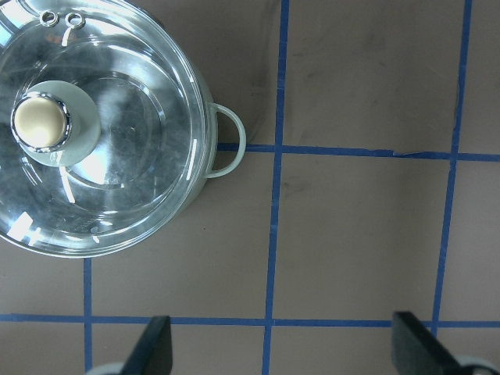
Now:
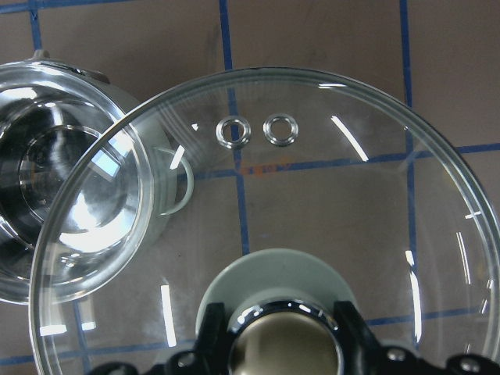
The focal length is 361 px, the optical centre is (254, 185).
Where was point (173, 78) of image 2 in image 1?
[225, 39]
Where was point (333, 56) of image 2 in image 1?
[392, 43]
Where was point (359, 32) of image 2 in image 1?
[421, 22]
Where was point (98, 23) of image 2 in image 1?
out of view
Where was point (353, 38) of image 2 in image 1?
[414, 27]
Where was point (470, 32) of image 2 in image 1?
out of view
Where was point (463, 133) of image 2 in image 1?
out of view
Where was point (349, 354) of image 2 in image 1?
on the gripper
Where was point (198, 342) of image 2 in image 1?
on the gripper
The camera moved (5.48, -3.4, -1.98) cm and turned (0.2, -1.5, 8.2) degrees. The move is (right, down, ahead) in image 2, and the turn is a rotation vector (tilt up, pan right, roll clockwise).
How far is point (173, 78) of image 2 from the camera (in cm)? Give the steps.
In image 1: (225, 39)
Lens distortion: small
With the camera's turn undone = (225, 39) rotated by (-0.2, 1.5, -8.2) degrees = (214, 46)
Disparity in x = 214 - 173 = 41 px
Pixels from centre = 214 - 254 = -40 px
Depth = (focal length · move right - pixels from centre · move ahead) / disparity = (361 · 5.48 - (-40) · (-1.98)) / 41 = (1978.28 - 79.2) / 41 = 1899.08 / 41 = 46.3 cm
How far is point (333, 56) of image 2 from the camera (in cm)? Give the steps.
In image 1: (392, 43)
Lens distortion: small
With the camera's turn undone = (392, 43) rotated by (-0.2, 1.5, -8.2) degrees = (381, 24)
Disparity in x = 381 - 333 = 48 px
Pixels from centre = 381 - 254 = 127 px
Depth = (focal length · move right - pixels from centre · move ahead) / disparity = (361 · 5.48 - 127 · (-1.98)) / 48 = (1978.28 - (-251.46)) / 48 = 2229.74 / 48 = 46.5 cm
